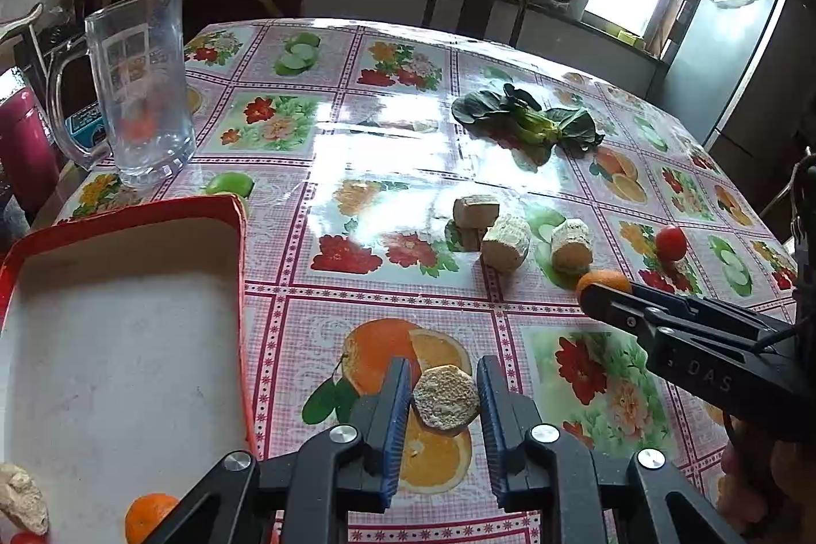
Query: Seen from in front of a backlit sign showing this photo, does the red tomato near 668,241 appear to the right or left of the pale chunk near 505,244?
Result: right
Query: Rebuilding this photo as paper cutout layers, should the red tomato near 668,241 be placed in front of the round chunk near 445,394?
Result: no
Query: After turning the image a quarter turn clockwise, would the pale chunk near 505,244 sit above or below the red tomato near 668,241?
Result: above
Query: Sliding a ruler held flat across the picture from its top edge downward, which of the red tomato near 668,241 or the round chunk near 445,394 does the ruler reach first?
Result: the red tomato
Query: If depth keying removed only the more distant of the pale chunk near 505,244 and the round chunk near 445,394, would the round chunk near 445,394 disappear from the picture?
Result: no
